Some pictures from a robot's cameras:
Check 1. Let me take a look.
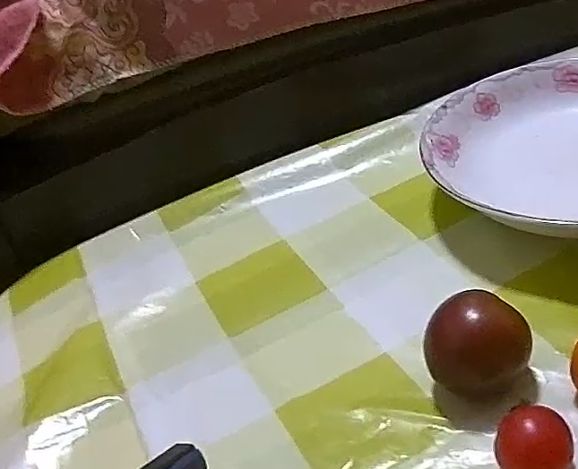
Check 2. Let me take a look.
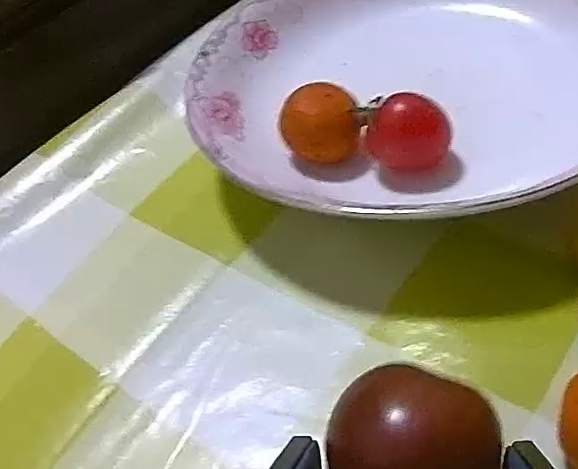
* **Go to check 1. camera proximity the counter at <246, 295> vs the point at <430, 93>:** the counter at <246, 295>
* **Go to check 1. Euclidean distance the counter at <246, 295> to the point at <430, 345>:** 124 mm
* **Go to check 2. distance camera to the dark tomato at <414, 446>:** 126 mm
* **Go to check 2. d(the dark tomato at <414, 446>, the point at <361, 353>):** 68 mm
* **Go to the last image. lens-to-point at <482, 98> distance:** 251 mm
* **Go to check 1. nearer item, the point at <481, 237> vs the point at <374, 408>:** the point at <374, 408>
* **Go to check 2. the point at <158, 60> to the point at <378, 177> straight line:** 154 mm
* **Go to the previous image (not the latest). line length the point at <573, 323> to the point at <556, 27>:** 289 mm
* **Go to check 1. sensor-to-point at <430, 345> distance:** 245 mm
